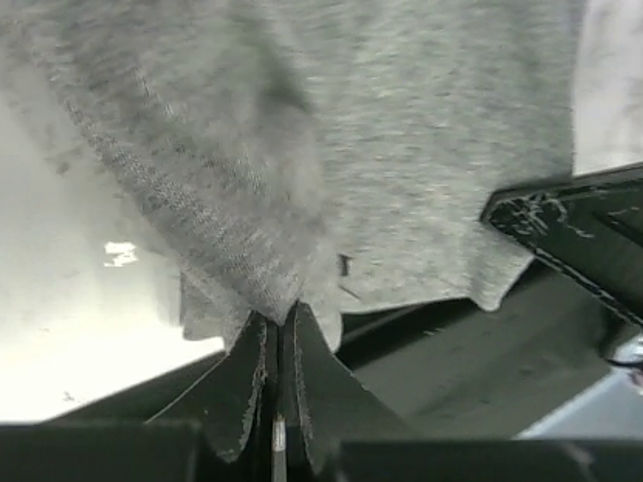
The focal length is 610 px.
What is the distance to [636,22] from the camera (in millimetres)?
282

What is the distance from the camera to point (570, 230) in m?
0.22

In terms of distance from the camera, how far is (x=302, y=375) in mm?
96

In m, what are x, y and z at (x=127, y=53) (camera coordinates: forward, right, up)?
(0.142, -0.046, 0.045)

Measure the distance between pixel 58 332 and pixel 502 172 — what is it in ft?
0.52

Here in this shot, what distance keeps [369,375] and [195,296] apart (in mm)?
104

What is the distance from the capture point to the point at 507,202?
0.728 ft

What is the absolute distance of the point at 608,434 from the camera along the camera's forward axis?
479 millimetres

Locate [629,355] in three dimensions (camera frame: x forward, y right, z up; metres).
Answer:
(0.422, 0.209, -0.078)

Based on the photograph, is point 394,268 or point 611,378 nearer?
point 394,268

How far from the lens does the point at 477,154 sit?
21.4 centimetres

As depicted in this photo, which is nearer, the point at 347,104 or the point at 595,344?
the point at 347,104

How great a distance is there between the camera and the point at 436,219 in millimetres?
217

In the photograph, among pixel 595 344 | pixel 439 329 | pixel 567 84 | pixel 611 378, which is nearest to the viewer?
pixel 567 84

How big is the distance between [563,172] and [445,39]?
70 millimetres

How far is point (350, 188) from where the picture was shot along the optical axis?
0.635 ft

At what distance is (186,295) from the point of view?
0.629 ft

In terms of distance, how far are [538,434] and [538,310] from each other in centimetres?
10.9

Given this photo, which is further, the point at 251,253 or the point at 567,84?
the point at 567,84

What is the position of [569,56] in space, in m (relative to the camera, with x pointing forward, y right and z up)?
(0.212, 0.085, 0.063)

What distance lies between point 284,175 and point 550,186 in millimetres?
107

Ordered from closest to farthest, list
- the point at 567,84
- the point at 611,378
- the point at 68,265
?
the point at 68,265
the point at 567,84
the point at 611,378

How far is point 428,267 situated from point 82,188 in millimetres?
126
